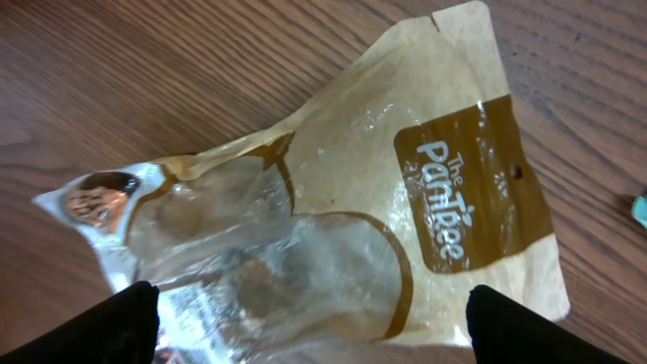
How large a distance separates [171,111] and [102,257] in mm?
84

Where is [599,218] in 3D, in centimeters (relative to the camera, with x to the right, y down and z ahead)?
(13.0, 1.8, 15.1)

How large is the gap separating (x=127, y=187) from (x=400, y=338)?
0.498ft

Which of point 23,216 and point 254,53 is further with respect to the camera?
point 23,216

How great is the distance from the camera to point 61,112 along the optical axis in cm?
19.3

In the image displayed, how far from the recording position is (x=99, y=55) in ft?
0.60

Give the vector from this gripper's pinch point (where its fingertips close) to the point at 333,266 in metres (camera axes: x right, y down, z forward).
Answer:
(0.006, 0.006, 0.061)

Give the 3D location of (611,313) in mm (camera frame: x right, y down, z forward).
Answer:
(140, 64, 157)

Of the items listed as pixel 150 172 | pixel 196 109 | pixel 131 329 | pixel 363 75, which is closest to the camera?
pixel 131 329

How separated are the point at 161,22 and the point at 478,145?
17.0 cm

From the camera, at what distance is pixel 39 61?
19.0 cm

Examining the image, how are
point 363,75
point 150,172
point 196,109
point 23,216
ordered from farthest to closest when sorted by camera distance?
point 23,216 > point 196,109 > point 150,172 > point 363,75

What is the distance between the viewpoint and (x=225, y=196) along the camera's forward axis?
0.489 feet

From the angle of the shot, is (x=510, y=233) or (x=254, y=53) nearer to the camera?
(x=510, y=233)

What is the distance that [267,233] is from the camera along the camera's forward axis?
146mm

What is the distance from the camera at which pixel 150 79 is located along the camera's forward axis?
7.07 inches

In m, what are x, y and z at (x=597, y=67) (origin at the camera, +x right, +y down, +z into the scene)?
(0.121, -0.050, 0.142)

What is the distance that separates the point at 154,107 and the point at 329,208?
0.12m

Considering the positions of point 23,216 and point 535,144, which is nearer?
point 535,144

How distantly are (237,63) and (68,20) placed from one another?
0.10m

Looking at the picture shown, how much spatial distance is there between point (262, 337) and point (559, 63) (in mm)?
185

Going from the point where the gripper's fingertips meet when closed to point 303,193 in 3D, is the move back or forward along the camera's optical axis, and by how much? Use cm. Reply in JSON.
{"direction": "forward", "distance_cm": 4.3}

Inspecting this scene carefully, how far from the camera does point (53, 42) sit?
187 millimetres

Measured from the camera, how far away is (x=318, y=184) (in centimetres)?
13.7

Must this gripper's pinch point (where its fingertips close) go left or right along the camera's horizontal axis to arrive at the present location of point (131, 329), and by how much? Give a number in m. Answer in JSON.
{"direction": "left", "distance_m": 0.048}

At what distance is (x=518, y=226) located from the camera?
146mm

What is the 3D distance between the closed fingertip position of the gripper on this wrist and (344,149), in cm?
6.1
